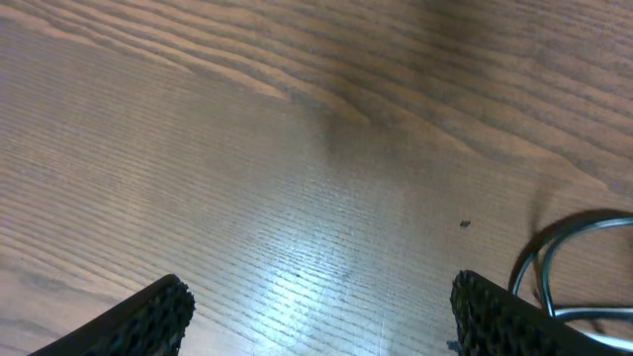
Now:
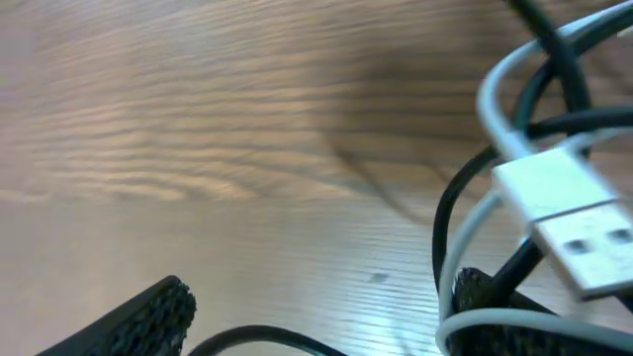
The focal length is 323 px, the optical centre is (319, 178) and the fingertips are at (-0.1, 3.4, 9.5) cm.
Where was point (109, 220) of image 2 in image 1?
[176, 94]
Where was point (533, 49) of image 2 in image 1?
out of view
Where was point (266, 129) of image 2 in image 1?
[404, 63]
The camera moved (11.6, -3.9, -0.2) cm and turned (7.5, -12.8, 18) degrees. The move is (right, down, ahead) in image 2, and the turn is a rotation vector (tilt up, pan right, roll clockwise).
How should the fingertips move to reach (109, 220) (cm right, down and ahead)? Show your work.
In image 1: (176, 94)
Lens distortion: small
With the camera's turn undone = (176, 94) rotated by (-7.5, 12.8, -18) degrees = (246, 175)
Disparity in x = 246 - 109 = 137 px
Pixels from centre = 246 - 319 = -73 px
Depth = (focal length * move right - pixels from centre * move ahead) / disparity = (323 * 11.6 - (-73) * (-0.2)) / 137 = (3746.8 - 14.6) / 137 = 3732.2 / 137 = 27.2 cm
Right of the camera: about -17.9 cm
Down from the camera: about 3.5 cm
Offset = (right, down, depth) - fingertips = (-17.9, 3.5, 27.2) - (-0.1, 3.4, 9.5) = (-17.8, 0.1, 17.7) cm
Between the fingers? no
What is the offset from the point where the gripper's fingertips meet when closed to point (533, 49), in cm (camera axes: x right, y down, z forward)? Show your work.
In image 1: out of view, so can't triangulate
Depth by eye: about 15.3 cm
Right of the camera: about 10.3 cm
Down from the camera: about -6.2 cm
Offset = (right, down, depth) - fingertips = (10.3, -6.2, 15.3) - (-0.1, 3.4, 9.5) = (10.4, -9.6, 5.8) cm
Between the fingers? no
